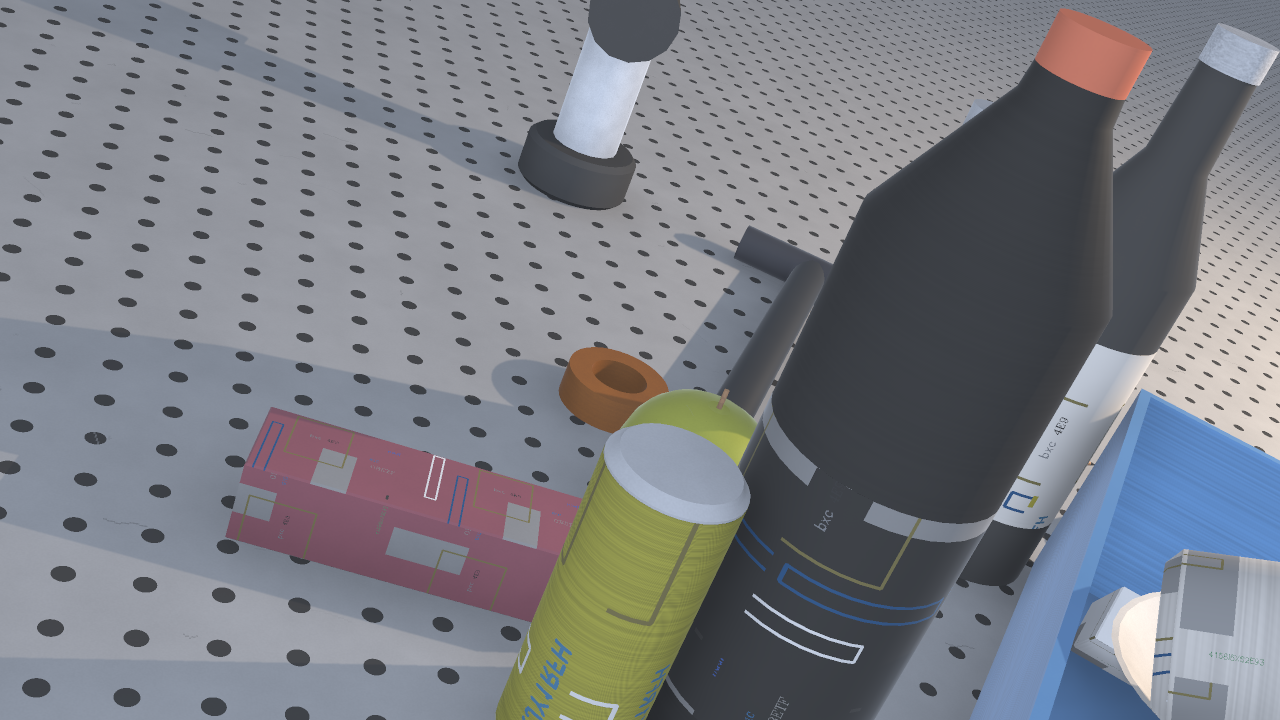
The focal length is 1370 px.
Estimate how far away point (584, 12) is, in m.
1.438
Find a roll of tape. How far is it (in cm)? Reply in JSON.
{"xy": [614, 374], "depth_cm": 76.5}
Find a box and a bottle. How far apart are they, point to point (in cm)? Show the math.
Box: at (400, 515), depth ≈ 55.0 cm
Bottle: at (916, 396), depth ≈ 42.7 cm
Difference across the image ≈ 18.9 cm
Depth difference = 55.0 − 42.7 = 12.3 cm
Total distance = √(difference across the image² + depth difference²) = √(18.9² + 12.3²) = 22.5 cm
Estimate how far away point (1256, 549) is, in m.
0.714
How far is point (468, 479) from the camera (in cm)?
58.1
